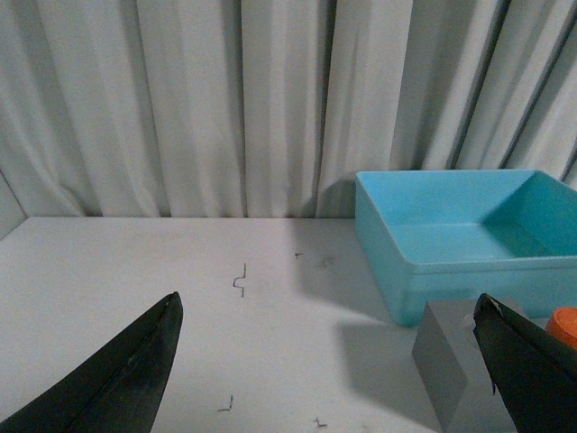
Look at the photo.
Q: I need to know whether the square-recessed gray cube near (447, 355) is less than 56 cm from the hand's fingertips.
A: Yes
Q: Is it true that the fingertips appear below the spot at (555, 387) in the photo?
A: No
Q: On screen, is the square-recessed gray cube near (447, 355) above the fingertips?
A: No
